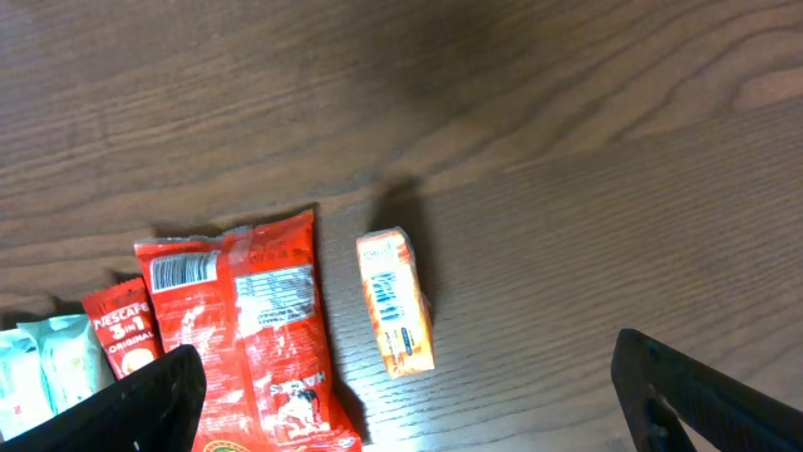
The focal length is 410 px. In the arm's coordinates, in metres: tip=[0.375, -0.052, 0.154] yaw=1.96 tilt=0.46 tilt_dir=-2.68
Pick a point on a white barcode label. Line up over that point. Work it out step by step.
White barcode label: pixel (180, 270)
Where the gripper would land: (406, 299)
Offset right in the image: about -0.133 m
Offset up in the image: about 0.011 m
Image right, in the arm's axes = (cos(yaw), sin(yaw)) = (cos(1.96), sin(1.96)) = (-0.379, 0.925)
Image up, in the arm's axes = (-sin(yaw), cos(yaw)) = (-0.925, -0.379)
Move = offset right * image right + offset up * image up = -0.133 * (-0.379, 0.925) + 0.011 * (-0.925, -0.379) = (0.040, -0.127) m
New position = tip + move = (0.375, -0.052) + (0.040, -0.127) = (0.415, -0.179) m
Distance to move = sqrt(0.040^2 + (-0.127)^2) = 0.133 m
Lined up before the move (within 0.02 m)? 0.133 >= 0.02, so no
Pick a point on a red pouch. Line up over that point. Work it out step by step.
Red pouch: pixel (116, 306)
Where the gripper would land: (406, 299)
Offset right in the image: about -0.174 m
Offset up in the image: about -0.012 m
Image right, in the arm's axes = (cos(yaw), sin(yaw)) = (cos(1.96), sin(1.96)) = (-0.379, 0.925)
Image up, in the arm's axes = (-sin(yaw), cos(yaw)) = (-0.925, -0.379)
Move = offset right * image right + offset up * image up = -0.174 * (-0.379, 0.925) + (-0.012) * (-0.925, -0.379) = (0.077, -0.156) m
New position = tip + move = (0.375, -0.052) + (0.077, -0.156) = (0.452, -0.208) m
Distance to move = sqrt(0.077^2 + (-0.156)^2) = 0.174 m
Lined up before the move (within 0.02 m)? 0.174 >= 0.02, so no
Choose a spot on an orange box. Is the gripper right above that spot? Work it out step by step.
Orange box: pixel (392, 289)
Where the gripper would land: (406, 299)
Offset right in the image: about -0.008 m
Offset up in the image: about 0.005 m
Image right, in the arm's axes = (cos(yaw), sin(yaw)) = (cos(1.96), sin(1.96)) = (-0.379, 0.925)
Image up, in the arm's axes = (-sin(yaw), cos(yaw)) = (-0.925, -0.379)
Move = offset right * image right + offset up * image up = -0.008 * (-0.379, 0.925) + 0.005 * (-0.925, -0.379) = (-0.002, -0.009) m
New position = tip + move = (0.375, -0.052) + (-0.002, -0.009) = (0.373, -0.061) m
Distance to move = sqrt((-0.002)^2 + (-0.009)^2) = 0.009 m
Lined up (within 0.02 m)? 0.009 < 0.02, so yes
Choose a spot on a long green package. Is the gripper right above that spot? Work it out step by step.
Long green package: pixel (26, 412)
Where the gripper would land: (406, 299)
Offset right in the image: about -0.228 m
Offset up in the image: about -0.075 m
Image right, in the arm's axes = (cos(yaw), sin(yaw)) = (cos(1.96), sin(1.96)) = (-0.379, 0.925)
Image up, in the arm's axes = (-sin(yaw), cos(yaw)) = (-0.925, -0.379)
Move = offset right * image right + offset up * image up = -0.228 * (-0.379, 0.925) + (-0.075) * (-0.925, -0.379) = (0.156, -0.182) m
New position = tip + move = (0.375, -0.052) + (0.156, -0.182) = (0.531, -0.234) m
Distance to move = sqrt(0.156^2 + (-0.182)^2) = 0.240 m
Lined up (within 0.02 m)? 0.240 >= 0.02, so no
